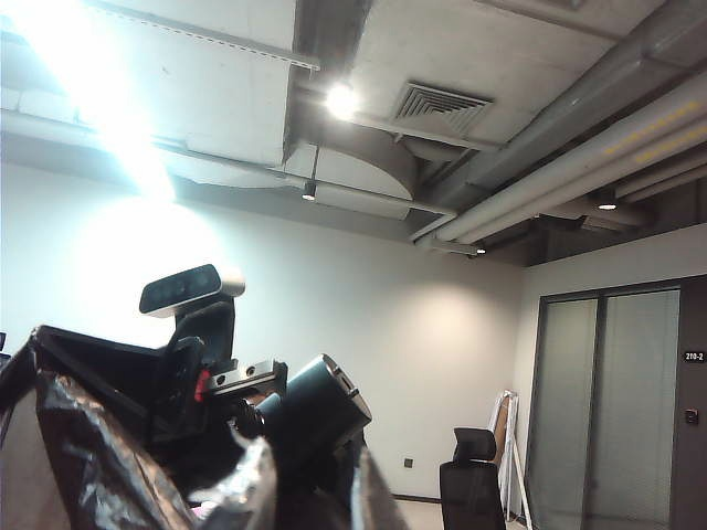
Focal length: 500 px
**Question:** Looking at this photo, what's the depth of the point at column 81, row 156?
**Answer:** 4.46 metres

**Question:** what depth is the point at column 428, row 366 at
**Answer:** 4.90 metres

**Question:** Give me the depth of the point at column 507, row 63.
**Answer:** 2.84 metres

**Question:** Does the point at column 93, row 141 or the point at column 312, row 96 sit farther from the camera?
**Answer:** the point at column 93, row 141

